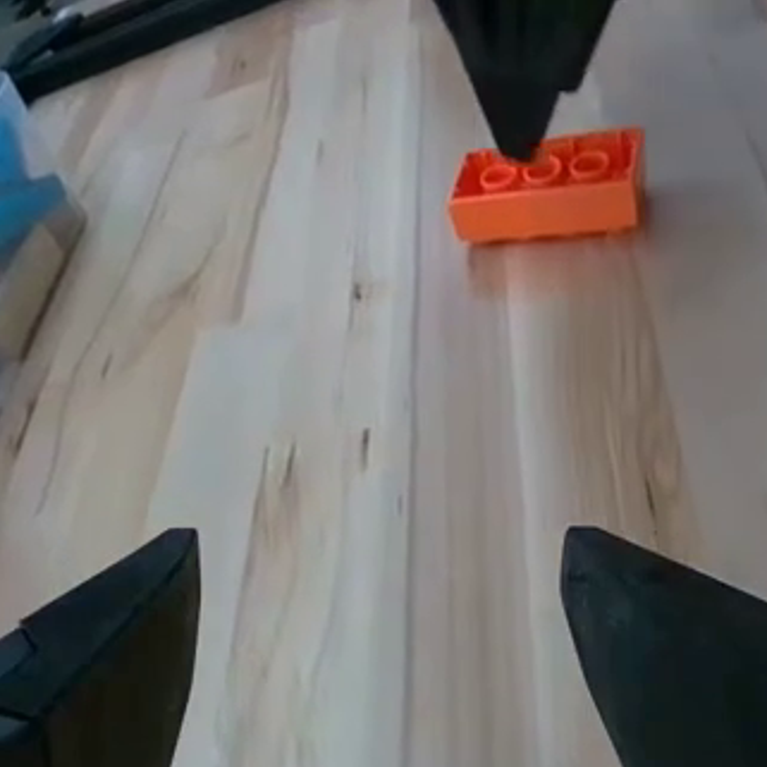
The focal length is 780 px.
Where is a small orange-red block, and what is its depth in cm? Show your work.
Location: (569, 194)
Opposite edges: (450, 197), (641, 178)
Size in the image = sqrt((641 - 450)^2 + (197 - 178)^2) = 192 px
True size: about 6.5 cm
Depth = focal length * true size / size in the image = 780 * 6.5 / 192 = 26.4 cm
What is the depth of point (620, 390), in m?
0.231
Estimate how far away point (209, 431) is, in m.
0.291
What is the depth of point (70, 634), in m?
0.072
